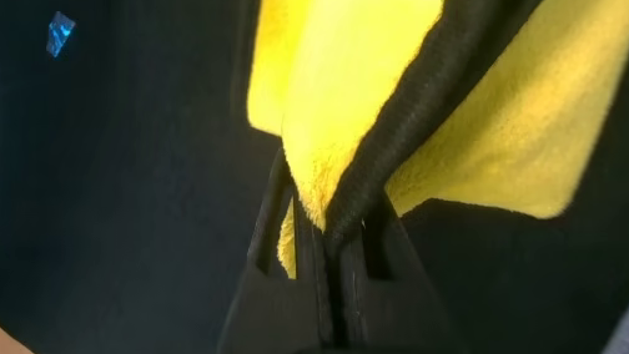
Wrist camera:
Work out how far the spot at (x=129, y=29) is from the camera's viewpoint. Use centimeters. It's 21.8 cm away.
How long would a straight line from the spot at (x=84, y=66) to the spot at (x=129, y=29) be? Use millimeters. Somewhere around 39 mm.
